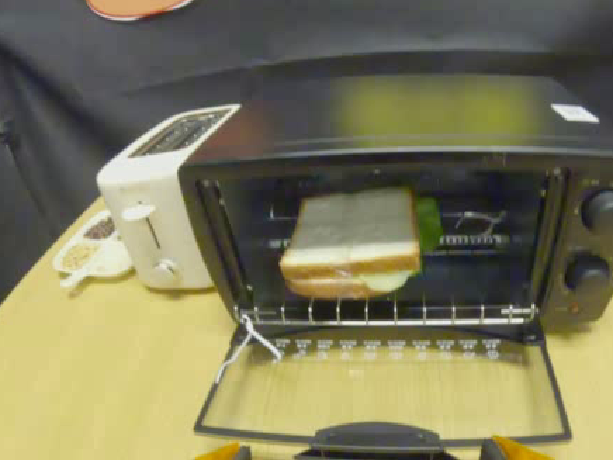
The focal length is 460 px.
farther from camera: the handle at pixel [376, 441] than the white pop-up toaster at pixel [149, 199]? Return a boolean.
False

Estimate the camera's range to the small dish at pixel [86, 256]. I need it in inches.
22.1

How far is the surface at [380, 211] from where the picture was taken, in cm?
35.7

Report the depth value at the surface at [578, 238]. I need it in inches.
11.3

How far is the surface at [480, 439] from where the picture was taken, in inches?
9.9

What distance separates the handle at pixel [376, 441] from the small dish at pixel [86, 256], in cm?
46.5

